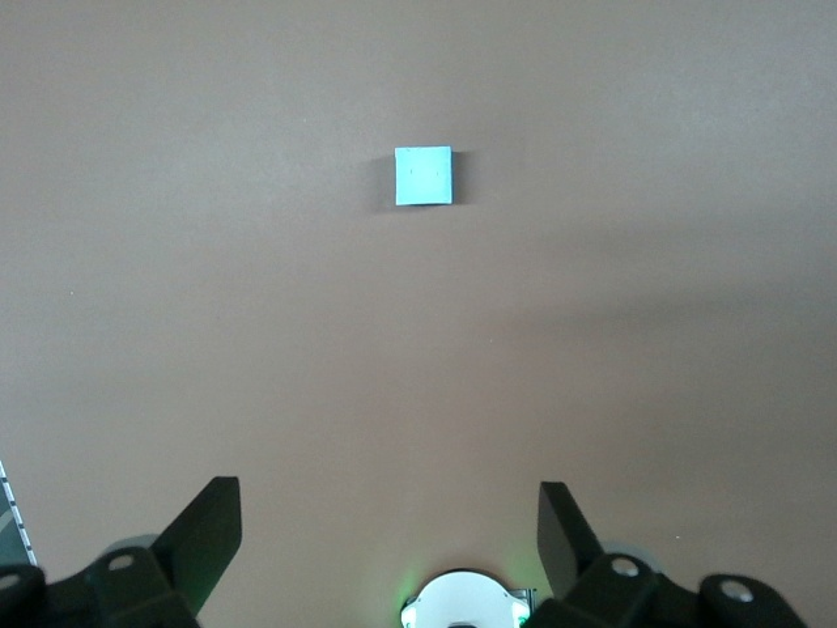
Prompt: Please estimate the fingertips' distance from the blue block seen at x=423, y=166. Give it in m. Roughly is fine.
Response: Distance is 0.44 m.

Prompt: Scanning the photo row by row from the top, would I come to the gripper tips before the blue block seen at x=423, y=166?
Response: No.

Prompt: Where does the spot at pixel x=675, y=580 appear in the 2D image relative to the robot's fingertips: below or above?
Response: In the 2D image, the spot at pixel x=675, y=580 is below the robot's fingertips.

